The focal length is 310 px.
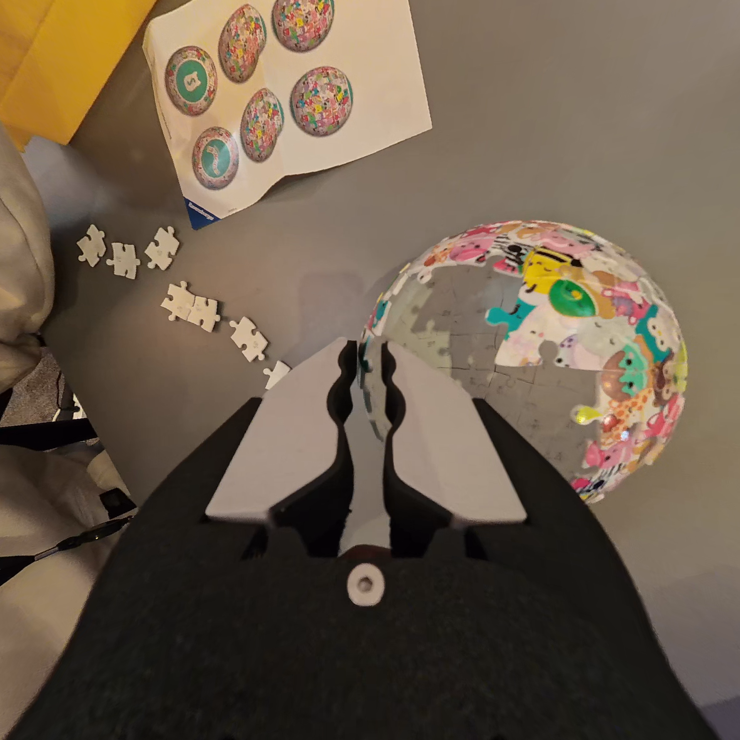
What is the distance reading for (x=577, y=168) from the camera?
7.36 inches

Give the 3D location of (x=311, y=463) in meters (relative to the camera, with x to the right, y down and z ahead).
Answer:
(-0.014, 0.022, 0.073)

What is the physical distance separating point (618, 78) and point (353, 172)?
161 mm

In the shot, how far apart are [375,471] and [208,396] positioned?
16.7 centimetres

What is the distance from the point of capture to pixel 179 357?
28.8 cm

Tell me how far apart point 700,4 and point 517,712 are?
1.005 feet

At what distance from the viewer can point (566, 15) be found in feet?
0.585

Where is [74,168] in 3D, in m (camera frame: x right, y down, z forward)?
(-0.276, -0.189, 0.290)

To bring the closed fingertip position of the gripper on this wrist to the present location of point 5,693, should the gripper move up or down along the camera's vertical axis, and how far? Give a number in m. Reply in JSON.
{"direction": "down", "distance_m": 0.261}

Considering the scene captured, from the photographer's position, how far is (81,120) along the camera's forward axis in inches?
10.82

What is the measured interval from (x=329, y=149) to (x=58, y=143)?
0.867 feet

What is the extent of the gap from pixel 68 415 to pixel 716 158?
73.24 inches

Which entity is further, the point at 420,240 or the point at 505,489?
the point at 420,240

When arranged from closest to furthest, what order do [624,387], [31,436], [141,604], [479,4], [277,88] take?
[141,604], [624,387], [479,4], [277,88], [31,436]

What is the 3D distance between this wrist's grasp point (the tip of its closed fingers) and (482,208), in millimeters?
136

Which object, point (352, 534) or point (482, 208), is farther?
point (352, 534)

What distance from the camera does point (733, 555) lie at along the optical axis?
7.55 inches

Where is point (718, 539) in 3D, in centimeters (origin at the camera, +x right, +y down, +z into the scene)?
(21.7, 10.5, 19.3)

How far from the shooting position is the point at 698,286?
0.587 feet

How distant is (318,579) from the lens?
0.049 metres

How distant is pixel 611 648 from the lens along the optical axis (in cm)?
4.5

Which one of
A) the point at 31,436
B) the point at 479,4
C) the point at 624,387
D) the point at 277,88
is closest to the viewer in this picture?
the point at 624,387

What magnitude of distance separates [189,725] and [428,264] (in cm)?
12.9

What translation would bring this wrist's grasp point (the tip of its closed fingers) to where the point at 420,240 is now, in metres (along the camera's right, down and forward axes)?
(0.036, -0.080, 0.074)

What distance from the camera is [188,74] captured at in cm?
24.4

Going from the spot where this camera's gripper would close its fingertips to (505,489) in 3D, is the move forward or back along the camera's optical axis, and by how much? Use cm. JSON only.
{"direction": "back", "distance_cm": 7.5}

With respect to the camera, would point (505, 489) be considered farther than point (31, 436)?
No
